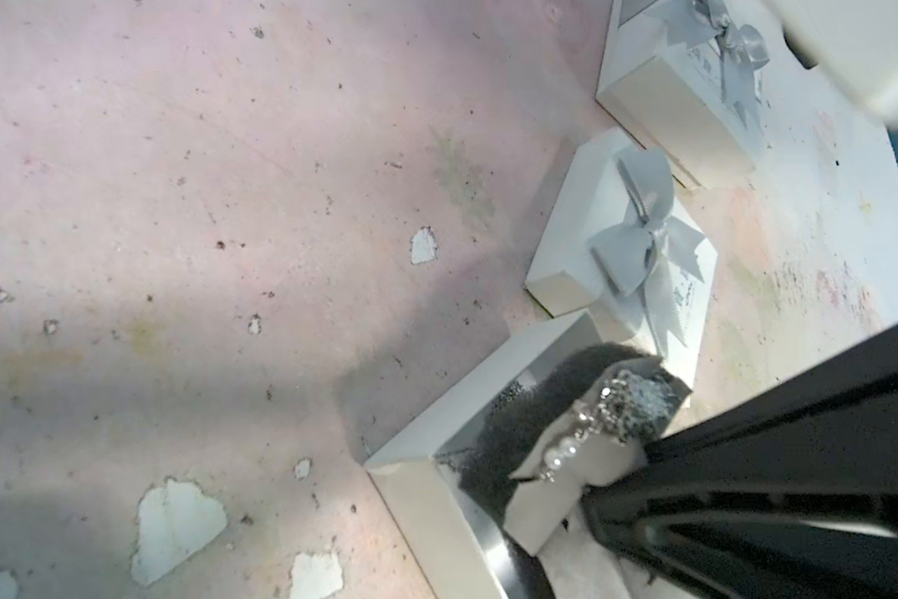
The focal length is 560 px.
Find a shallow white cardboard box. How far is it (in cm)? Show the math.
Position in the image: (661, 95)
Opposite edges: (597, 97), (718, 50)
Apparent span = √((718 - 597)² + (97 - 50)²) = 130 px
True span ≈ 5.5 cm
Depth = focal length × true span / apparent span = 560 × 5.5 / 130 = 23.7 cm
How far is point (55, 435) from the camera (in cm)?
11.1
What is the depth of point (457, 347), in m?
0.172
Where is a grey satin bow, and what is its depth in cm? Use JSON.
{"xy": [639, 248], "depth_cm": 19.4}
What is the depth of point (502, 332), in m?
0.184
